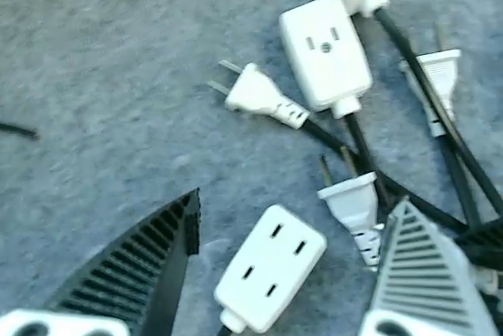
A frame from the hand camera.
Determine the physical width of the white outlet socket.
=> Somewhere near 29mm.
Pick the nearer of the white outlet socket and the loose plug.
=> The white outlet socket is closer to the camera.
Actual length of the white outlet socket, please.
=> I'd guess 57mm.
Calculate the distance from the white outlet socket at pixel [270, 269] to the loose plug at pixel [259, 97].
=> About 82mm apart.
